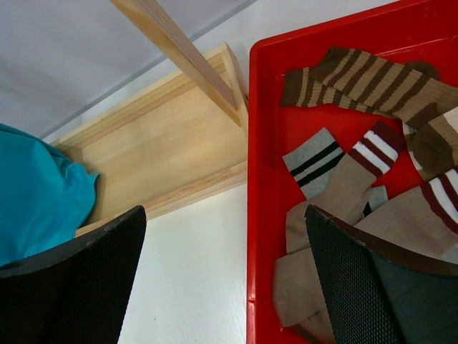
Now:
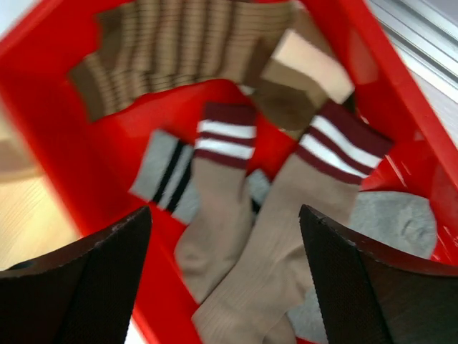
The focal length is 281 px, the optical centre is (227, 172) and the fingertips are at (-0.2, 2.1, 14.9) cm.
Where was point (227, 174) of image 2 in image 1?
[363, 174]
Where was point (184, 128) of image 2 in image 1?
[343, 137]
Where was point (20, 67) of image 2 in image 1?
[269, 56]
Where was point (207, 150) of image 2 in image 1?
[359, 152]
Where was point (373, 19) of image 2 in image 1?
out of view
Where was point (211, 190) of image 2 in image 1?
[345, 179]
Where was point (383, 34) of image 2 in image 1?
out of view
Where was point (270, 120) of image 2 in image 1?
[412, 157]
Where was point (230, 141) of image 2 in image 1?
[378, 155]
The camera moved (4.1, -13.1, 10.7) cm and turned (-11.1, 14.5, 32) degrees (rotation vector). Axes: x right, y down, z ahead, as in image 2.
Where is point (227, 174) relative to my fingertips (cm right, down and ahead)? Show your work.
Match in image 1: (363, 174)
Lens distortion: small
Without the rotation = (363, 174) rotated by (11.1, -14.5, -32) degrees = (257, 72)
Shift in y = 72 - 174 = -102 px
Pixels from centre = 72 - 172 = -100 px
Depth = (focal length * move down - pixels from centre * move ahead) / shift = (281 * (-13.1) - (-100) * 10.7) / (-102) = (-3681.1 - (-1070)) / (-102) = -2611.1 / (-102) = 25.6 cm
Right of the camera = (x - centre x) * depth / focal length = (227 - 227) * 25.6 / 281 = 0.0 cm
Down from the camera = (y - centre y) * depth / focal length = (174 - 172) * 25.6 / 281 = 0.2 cm
Offset = (right, down, depth) - fingertips = (0.0, 0.2, 25.6) - (-0.2, 2.1, 14.9) = (0.2, -1.9, 10.7) cm
Would closing now pinch that exact spot? no
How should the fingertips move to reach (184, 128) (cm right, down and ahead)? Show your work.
Match in image 1: (343, 137)
Lens distortion: small
Without the rotation = (343, 137) rotated by (11.1, -14.5, -32) degrees = (224, 48)
Shift in y = 48 - 128 = -80 px
Pixels from centre = 48 - 172 = -124 px
Depth = (focal length * move down - pixels from centre * move ahead) / shift = (281 * (-13.1) - (-124) * 10.7) / (-80) = (-3681.1 - (-1326.8)) / (-80) = -2354.3 / (-80) = 29.4 cm
Right of the camera = (x - centre x) * depth / focal length = (184 - 227) * 29.4 / 281 = -4.5 cm
Down from the camera = (y - centre y) * depth / focal length = (128 - 172) * 29.4 / 281 = -4.6 cm
Offset = (right, down, depth) - fingertips = (-4.5, -4.6, 29.4) - (-0.2, 2.1, 14.9) = (-4.3, -6.7, 14.5) cm
Would closing now pinch that exact spot? no
